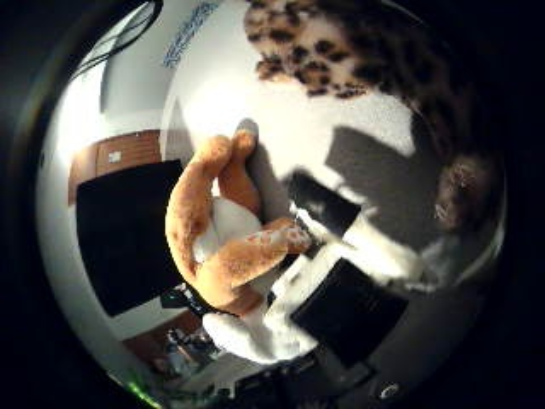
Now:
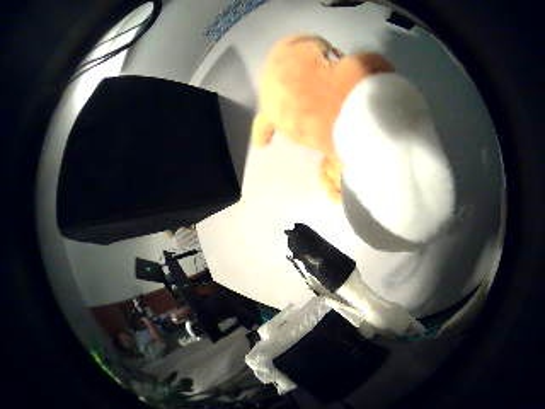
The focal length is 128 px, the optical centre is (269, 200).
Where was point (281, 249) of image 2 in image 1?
hidden
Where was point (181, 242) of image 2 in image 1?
hidden
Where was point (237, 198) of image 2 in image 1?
hidden
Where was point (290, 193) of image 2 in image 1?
hidden
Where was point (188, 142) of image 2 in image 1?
hidden
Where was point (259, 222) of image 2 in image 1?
hidden
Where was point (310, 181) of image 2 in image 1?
hidden
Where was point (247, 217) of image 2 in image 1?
hidden
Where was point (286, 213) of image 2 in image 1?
hidden
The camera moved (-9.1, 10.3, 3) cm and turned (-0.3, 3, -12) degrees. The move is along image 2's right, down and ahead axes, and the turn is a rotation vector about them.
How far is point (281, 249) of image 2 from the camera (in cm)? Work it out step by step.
In image 1: hidden, so can't triangulate
Estimated depth ≈ 17.8 cm
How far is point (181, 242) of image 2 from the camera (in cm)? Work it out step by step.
In image 1: hidden, so can't triangulate
Estimated depth ≈ 82.5 cm
